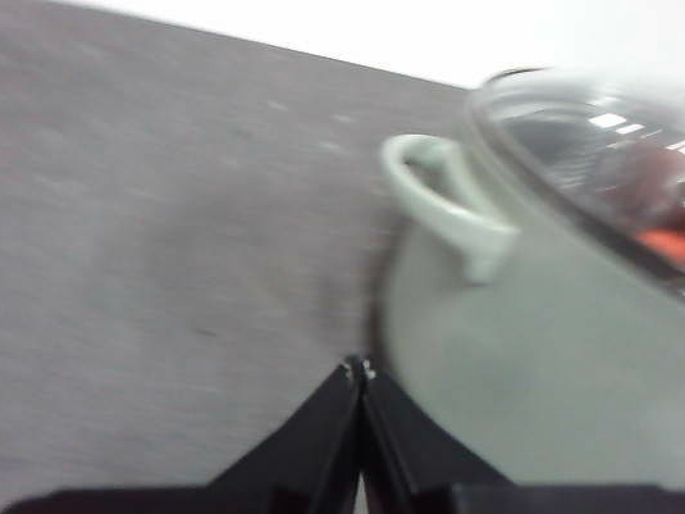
Find the distance between point (356,292) and the camera.
about 35.2 cm
Point (415,476) is how far from the camera?
about 8.0 cm
Measure point (356,292) to point (204,397), straight line.
about 12.0 cm
